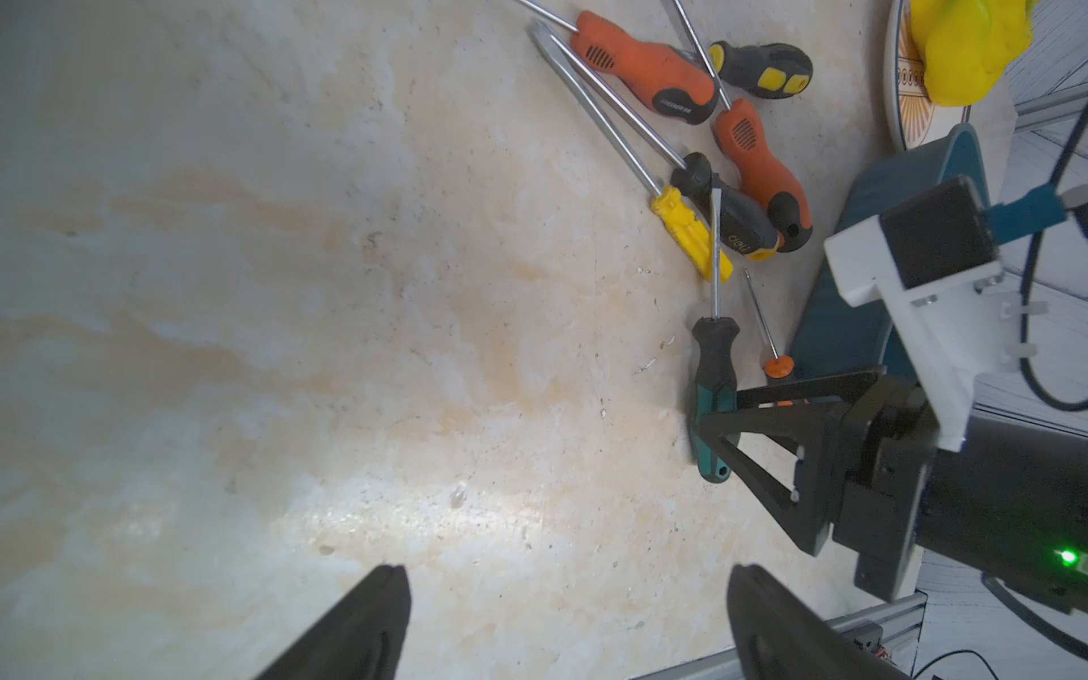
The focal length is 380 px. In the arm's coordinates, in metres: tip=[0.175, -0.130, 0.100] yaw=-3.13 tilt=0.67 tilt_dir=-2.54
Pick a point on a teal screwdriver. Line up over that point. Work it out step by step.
Teal screwdriver: at (715, 329)
Spot straight below the gripper: (445, 459)
Offset right in the picture ≈ 0.154 m
Offset up in the picture ≈ 0.049 m
Picture right, in the arm's axes = (cos(yaw), sin(yaw)) = (cos(-3.13), sin(-3.13)) = (-1.000, -0.012)
Picture up, in the arm's axes = (-sin(yaw), cos(yaw)) = (0.012, -1.000)
Move = offset right * picture right + offset up * picture up = 0.154 * (-1.000, -0.012) + 0.049 * (0.012, -1.000) = (-0.153, -0.051) m
Goal = tip + move = (0.175, -0.130) + (-0.153, -0.051) = (0.022, -0.181) m
Distance to move = sqrt((-0.153)^2 + (-0.051)^2) = 0.161 m
Lined up before the move (within 0.02 m)? 0.161 >= 0.02, so no
